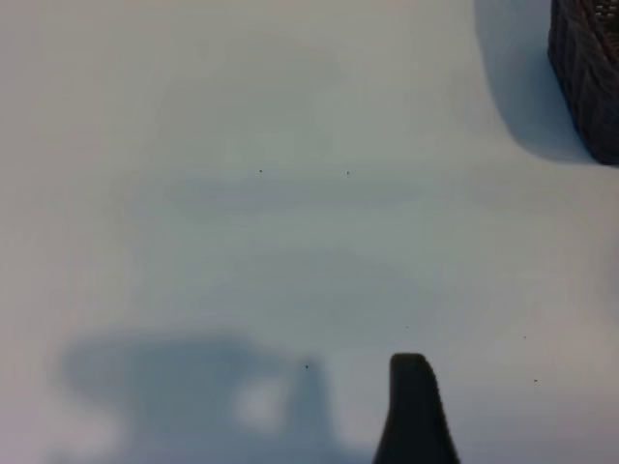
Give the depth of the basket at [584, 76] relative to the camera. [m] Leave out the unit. 0.350
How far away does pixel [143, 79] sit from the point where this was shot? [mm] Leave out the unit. 404
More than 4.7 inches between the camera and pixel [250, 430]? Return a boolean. True
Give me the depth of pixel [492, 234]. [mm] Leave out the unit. 341
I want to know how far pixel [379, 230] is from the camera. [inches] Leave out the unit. 13.4
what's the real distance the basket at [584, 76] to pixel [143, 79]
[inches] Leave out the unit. 13.0
